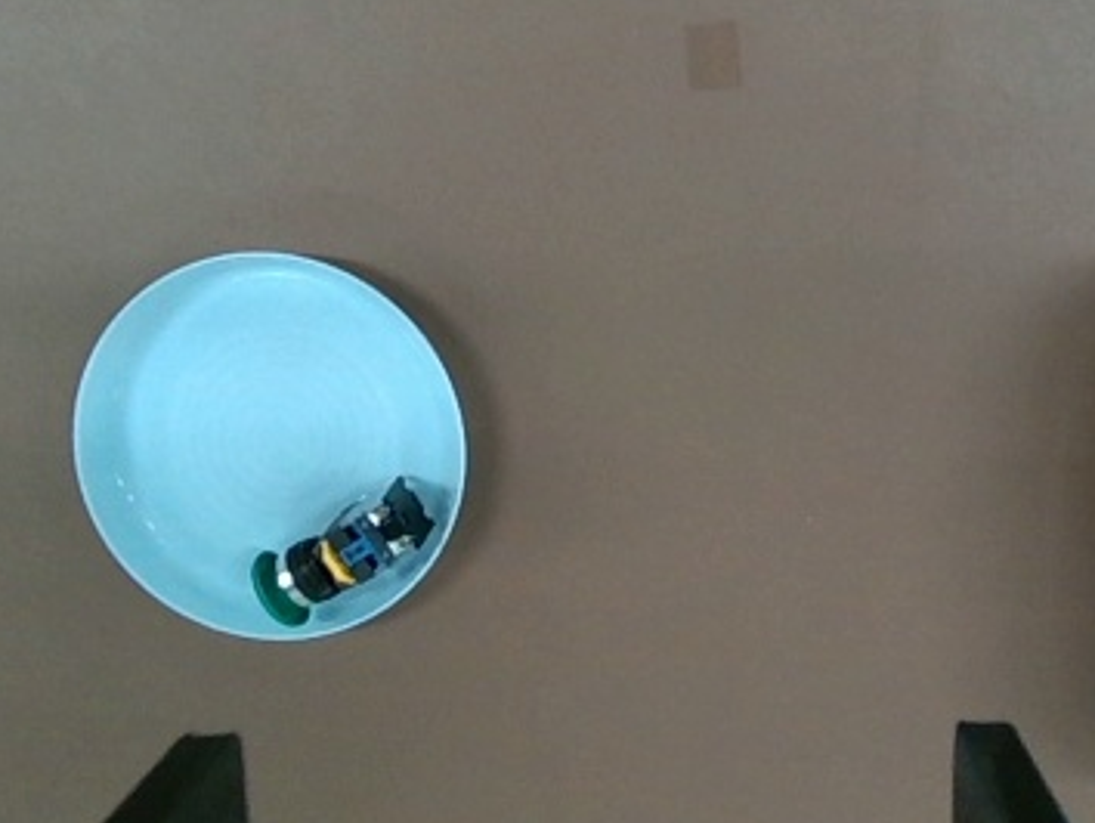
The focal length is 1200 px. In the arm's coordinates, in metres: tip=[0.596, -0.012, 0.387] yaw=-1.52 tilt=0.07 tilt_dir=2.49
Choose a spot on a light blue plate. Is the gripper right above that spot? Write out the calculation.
Light blue plate: at (258, 394)
Spot straight below the gripper: (701, 310)
Gap right in the picture ~ -0.211 m
Gap up in the picture ~ -0.038 m
Picture right, in the arm's axes = (cos(yaw), sin(yaw)) = (cos(-1.52), sin(-1.52)) = (0.051, -0.999)
Picture up, in the arm's axes = (-sin(yaw), cos(yaw)) = (0.999, 0.051)
Move = gap right * picture right + gap up * picture up = -0.211 * (0.051, -0.999) + (-0.038) * (0.999, 0.051) = (-0.049, 0.209) m
Target = tip + move = (0.596, -0.012) + (-0.049, 0.209) = (0.547, 0.197) m
Length of the move = sqrt((-0.049)**2 + 0.209**2) = 0.215 m
Lined up (within 0.02 m)? 0.215 >= 0.02, so no
